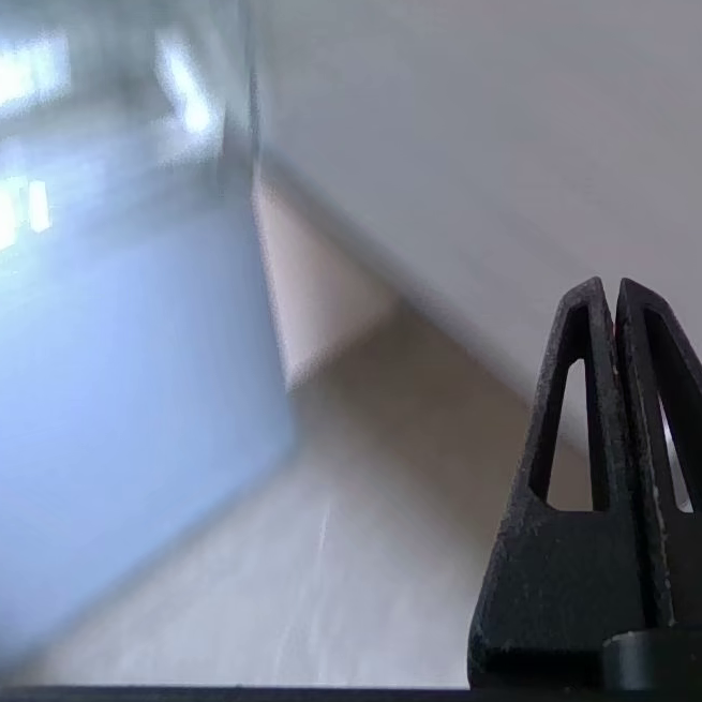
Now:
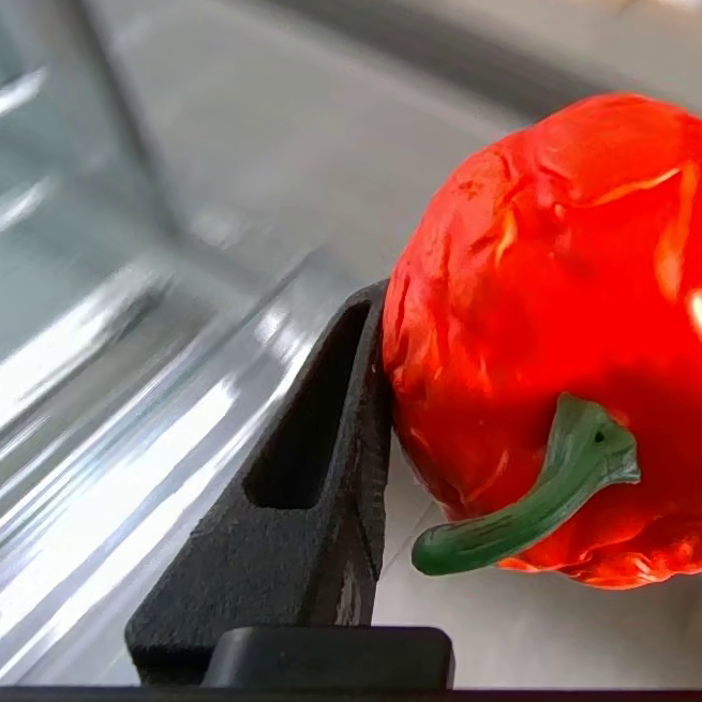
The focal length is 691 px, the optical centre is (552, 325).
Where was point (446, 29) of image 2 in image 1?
out of view
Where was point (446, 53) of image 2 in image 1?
out of view
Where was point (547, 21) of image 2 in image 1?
out of view
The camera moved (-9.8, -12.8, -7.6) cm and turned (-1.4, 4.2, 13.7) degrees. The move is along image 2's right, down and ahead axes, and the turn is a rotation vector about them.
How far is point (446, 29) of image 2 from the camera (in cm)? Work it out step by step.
Match in image 1: out of view, so can't triangulate
Estimated depth ≈ 26.8 cm
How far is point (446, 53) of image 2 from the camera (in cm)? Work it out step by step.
Match in image 1: out of view, so can't triangulate
Estimated depth ≈ 26.7 cm
